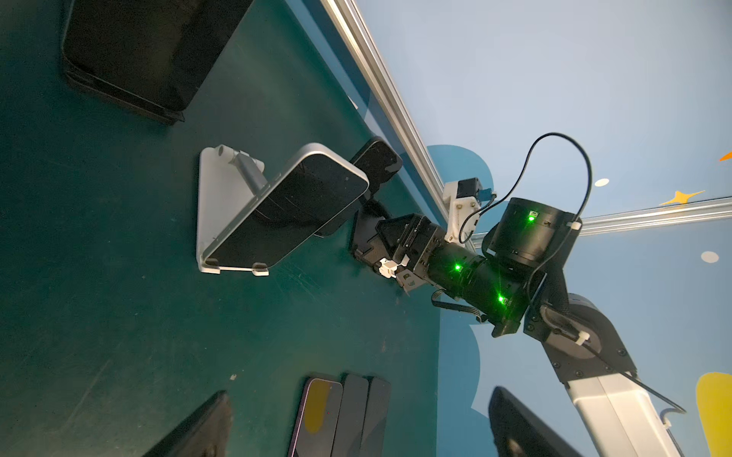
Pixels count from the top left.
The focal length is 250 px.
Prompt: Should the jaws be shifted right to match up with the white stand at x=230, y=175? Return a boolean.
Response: False

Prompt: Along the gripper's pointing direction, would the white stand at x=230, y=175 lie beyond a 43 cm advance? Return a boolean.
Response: False

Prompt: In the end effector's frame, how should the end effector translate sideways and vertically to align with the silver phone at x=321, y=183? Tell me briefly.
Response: Move 0.026 m left and 0.046 m up.

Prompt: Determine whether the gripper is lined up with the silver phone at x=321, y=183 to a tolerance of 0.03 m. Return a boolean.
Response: False

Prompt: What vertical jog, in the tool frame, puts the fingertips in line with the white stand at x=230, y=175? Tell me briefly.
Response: Move 0.037 m up.

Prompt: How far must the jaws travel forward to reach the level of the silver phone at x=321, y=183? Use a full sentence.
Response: Moving straight along its axis, the tool tip reaches the level of the silver phone at x=321, y=183 after 0.123 m.

